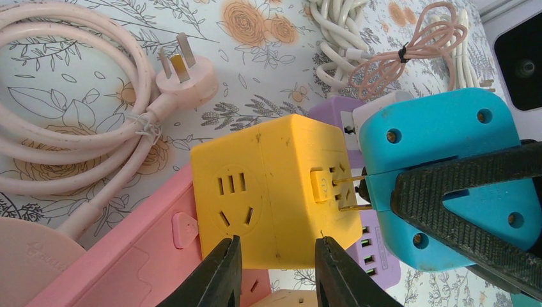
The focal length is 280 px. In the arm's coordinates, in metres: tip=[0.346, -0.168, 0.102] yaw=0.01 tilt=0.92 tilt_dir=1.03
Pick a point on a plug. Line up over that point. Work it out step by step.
Plug: at (188, 86)
Where the gripper would land: (253, 251)
Gap right in the image: about -0.019 m
Gap up in the image: about 0.089 m
Image right, in the arm's axes = (cos(yaw), sin(yaw)) = (cos(0.01), sin(0.01)) = (1.000, 0.010)
Image up, in the arm's axes = (-sin(yaw), cos(yaw)) = (-0.010, 1.000)
Move = gap right * image right + gap up * image up = -0.019 * (1.000, 0.010) + 0.089 * (-0.010, 1.000) = (-0.020, 0.089) m
Target = tip + move = (0.346, -0.168) + (-0.020, 0.089) = (0.326, -0.079) m
Distance to move = sqrt((-0.020)^2 + 0.089^2) = 0.091 m
Lined up already (within 0.02 m)? 0.091 >= 0.02, so no
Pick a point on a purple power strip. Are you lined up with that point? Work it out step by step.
Purple power strip: at (332, 112)
Where the gripper would land: (253, 251)
Gap right in the image: about 0.099 m
Gap up in the image: about 0.105 m
Image right, in the arm's axes = (cos(yaw), sin(yaw)) = (cos(0.01), sin(0.01)) = (1.000, 0.010)
Image up, in the arm's axes = (-sin(yaw), cos(yaw)) = (-0.010, 1.000)
Move = gap right * image right + gap up * image up = 0.099 * (1.000, 0.010) + 0.105 * (-0.010, 1.000) = (0.098, 0.106) m
Target = tip + move = (0.346, -0.168) + (0.098, 0.106) = (0.444, -0.062) m
Distance to move = sqrt(0.098^2 + 0.106^2) = 0.144 m
Lined up (within 0.02 m)? 0.144 >= 0.02, so no
